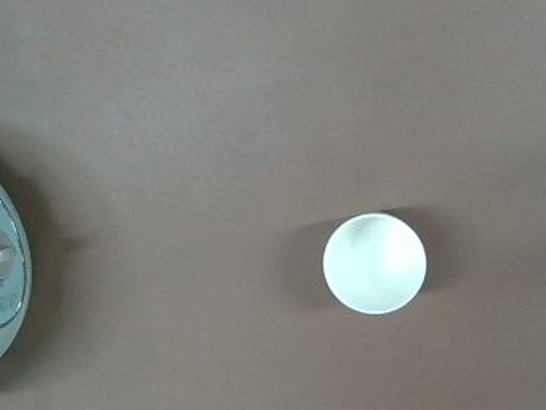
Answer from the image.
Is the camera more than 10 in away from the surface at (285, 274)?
Yes.

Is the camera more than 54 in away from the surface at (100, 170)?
No.

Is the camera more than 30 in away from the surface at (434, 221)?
No.

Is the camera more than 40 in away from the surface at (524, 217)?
No.

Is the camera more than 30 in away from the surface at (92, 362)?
No.

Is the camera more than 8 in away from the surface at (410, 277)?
Yes.

